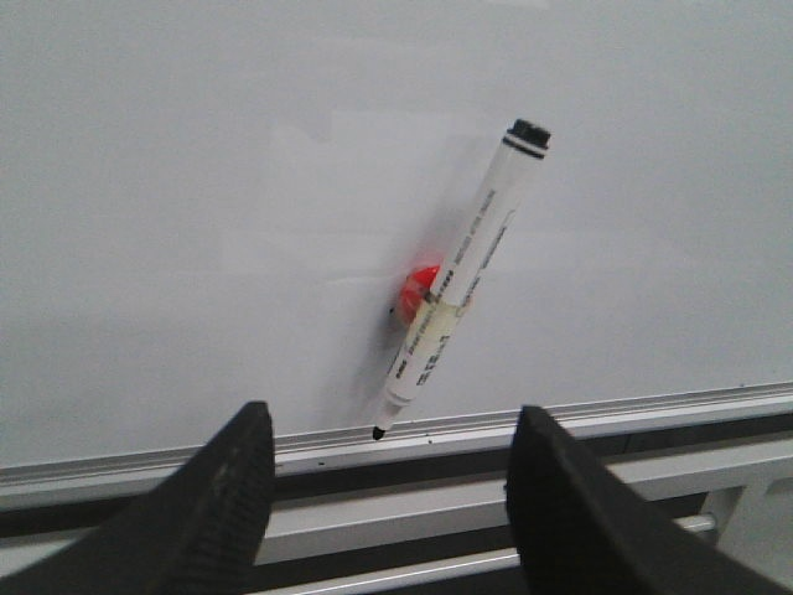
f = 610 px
For the marker at (522, 149), the width is 1.4 centimetres.
At its longest, the marker at (522, 149) measures roughly 13.5 centimetres.
The estimated depth of the marker at (522, 149) from the camera is 19.7 centimetres.
In this image, the depth of the whiteboard at (232, 176) is roughly 20.4 centimetres.
